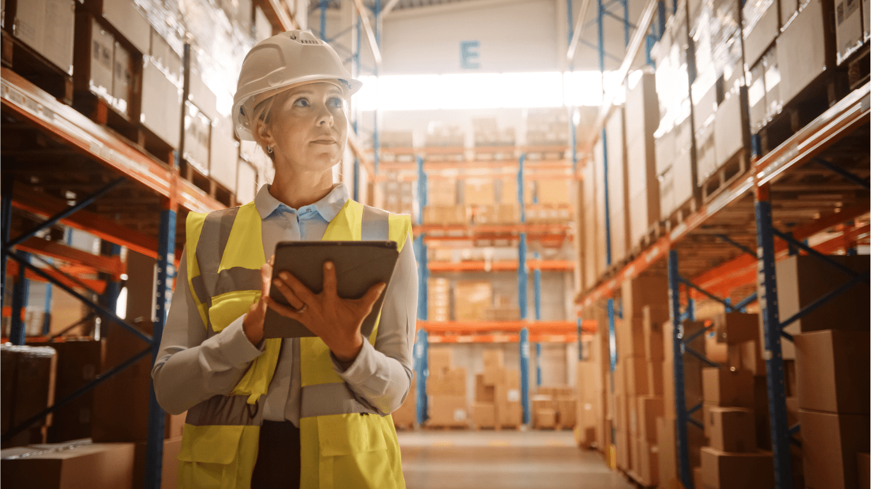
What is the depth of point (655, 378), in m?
7.19
